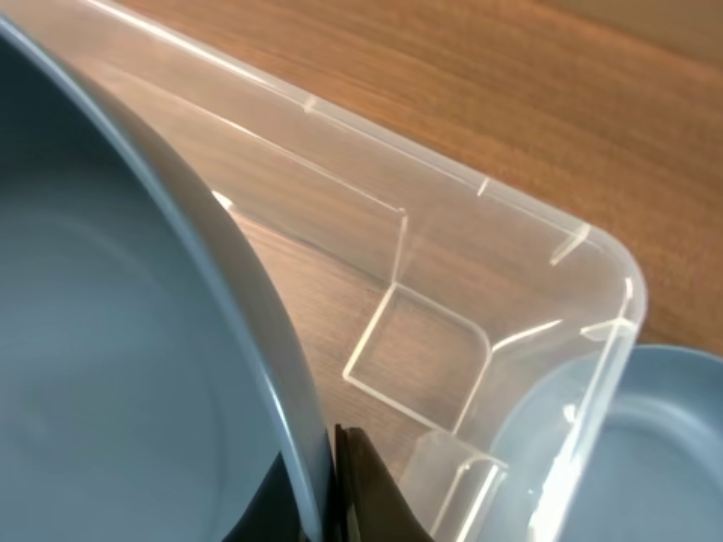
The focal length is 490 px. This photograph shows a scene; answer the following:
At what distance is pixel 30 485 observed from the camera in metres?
0.134

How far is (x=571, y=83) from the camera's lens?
381 mm

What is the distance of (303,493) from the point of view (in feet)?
0.211

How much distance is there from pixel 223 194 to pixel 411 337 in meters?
0.162

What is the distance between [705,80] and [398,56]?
23.8 cm

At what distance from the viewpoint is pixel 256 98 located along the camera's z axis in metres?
0.217

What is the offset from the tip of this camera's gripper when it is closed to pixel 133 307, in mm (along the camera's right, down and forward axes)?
(-55, -25, 31)

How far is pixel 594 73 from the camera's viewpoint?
0.386 meters

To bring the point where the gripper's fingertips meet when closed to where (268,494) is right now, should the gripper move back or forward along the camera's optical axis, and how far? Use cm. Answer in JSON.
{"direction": "back", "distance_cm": 3.0}

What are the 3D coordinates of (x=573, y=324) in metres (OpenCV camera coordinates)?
(0.091, 0.023, 0.216)

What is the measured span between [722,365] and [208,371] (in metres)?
0.289

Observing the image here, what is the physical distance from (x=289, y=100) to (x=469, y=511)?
7.36 inches

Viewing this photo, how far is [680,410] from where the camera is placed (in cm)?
30.0

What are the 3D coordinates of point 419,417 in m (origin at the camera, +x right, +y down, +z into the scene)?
(0.035, 0.089, 0.298)

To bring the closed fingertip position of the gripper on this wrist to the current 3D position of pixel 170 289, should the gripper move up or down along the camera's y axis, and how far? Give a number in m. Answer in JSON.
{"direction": "up", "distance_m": 0.030}

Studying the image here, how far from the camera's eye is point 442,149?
1.177ft

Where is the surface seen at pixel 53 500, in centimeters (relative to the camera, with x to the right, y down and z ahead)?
(-8.8, 6.6, 13.4)

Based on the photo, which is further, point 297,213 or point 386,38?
point 386,38

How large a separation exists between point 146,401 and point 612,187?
1.117 ft

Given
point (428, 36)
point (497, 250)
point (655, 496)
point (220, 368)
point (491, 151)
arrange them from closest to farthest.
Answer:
point (220, 368) < point (497, 250) < point (655, 496) < point (491, 151) < point (428, 36)

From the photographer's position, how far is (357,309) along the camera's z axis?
0.317 metres

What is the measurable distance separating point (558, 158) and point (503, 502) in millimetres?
255

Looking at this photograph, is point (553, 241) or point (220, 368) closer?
point (220, 368)

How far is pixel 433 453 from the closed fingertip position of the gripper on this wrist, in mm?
214

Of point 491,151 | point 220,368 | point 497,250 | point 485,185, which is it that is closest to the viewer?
point 220,368

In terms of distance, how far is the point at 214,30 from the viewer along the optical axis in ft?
1.259

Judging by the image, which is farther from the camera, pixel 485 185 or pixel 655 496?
pixel 655 496
